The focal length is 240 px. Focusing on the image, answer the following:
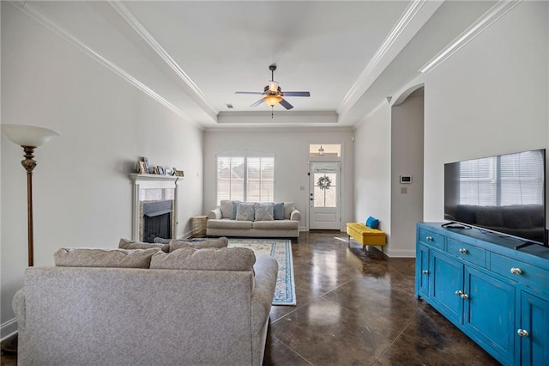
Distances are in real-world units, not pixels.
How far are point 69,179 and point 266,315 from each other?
8.52ft

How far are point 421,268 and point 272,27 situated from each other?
3283mm

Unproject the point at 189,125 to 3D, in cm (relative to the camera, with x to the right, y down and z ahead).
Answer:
(-214, -143, 612)

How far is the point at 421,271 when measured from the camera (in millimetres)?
2848

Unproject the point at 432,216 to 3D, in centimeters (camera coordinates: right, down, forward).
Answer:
(213, 46, 329)

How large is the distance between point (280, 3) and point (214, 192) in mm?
5497

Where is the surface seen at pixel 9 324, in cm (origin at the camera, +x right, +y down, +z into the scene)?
(-231, 123, 213)

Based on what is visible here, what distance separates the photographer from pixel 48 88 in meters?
2.44

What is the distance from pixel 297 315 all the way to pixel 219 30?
331 cm

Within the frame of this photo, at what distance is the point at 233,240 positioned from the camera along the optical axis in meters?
5.76

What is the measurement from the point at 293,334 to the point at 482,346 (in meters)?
1.53

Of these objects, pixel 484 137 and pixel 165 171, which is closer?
pixel 484 137

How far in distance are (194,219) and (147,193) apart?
2091mm

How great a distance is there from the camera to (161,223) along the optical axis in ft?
15.6

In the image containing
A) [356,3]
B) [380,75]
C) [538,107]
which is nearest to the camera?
[538,107]

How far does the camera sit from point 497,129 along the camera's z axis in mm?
2275

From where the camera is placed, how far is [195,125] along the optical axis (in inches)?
255

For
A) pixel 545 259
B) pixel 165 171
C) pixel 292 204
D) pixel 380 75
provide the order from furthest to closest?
pixel 292 204
pixel 165 171
pixel 380 75
pixel 545 259

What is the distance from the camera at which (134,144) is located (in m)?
3.88

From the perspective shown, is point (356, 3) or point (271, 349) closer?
point (271, 349)

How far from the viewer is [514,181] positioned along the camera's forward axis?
1.90 meters

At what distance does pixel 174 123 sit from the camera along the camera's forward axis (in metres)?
5.31
